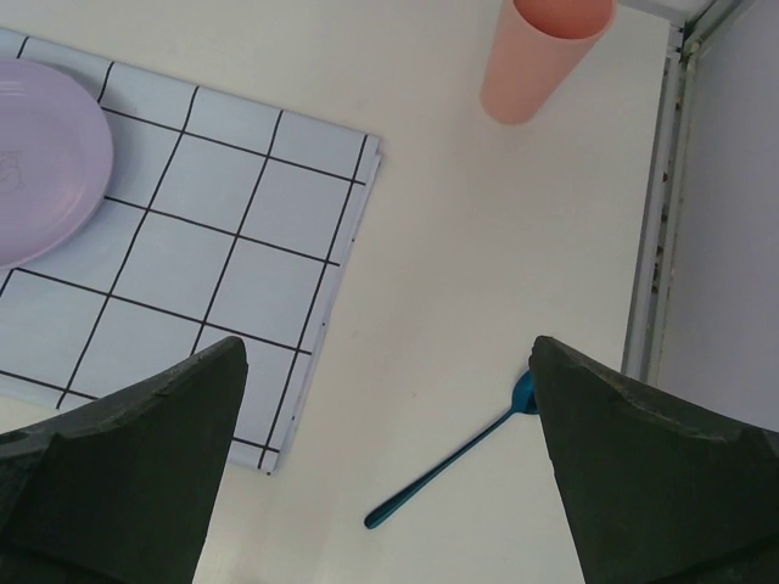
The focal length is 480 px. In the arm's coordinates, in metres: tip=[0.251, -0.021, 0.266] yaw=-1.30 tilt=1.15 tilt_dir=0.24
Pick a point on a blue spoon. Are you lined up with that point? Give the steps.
Blue spoon: at (523, 400)
Spot straight below the gripper: (367, 389)
Offset right in the picture ≈ 0.135 m
Offset up in the picture ≈ -0.010 m
Picture right, in the arm's axes = (cos(yaw), sin(yaw)) = (cos(-1.30), sin(-1.30)) = (0.267, -0.964)
Picture up, in the arm's axes = (-sin(yaw), cos(yaw)) = (0.964, 0.267)
Move = offset right * picture right + offset up * picture up = 0.135 * (0.267, -0.964) + (-0.010) * (0.964, 0.267) = (0.026, -0.133) m
Target = tip + move = (0.251, -0.021) + (0.026, -0.133) = (0.277, -0.154) m
Length of the move = sqrt(0.026^2 + (-0.133)^2) = 0.136 m
Lined up (within 0.02 m)? 0.136 >= 0.02, so no
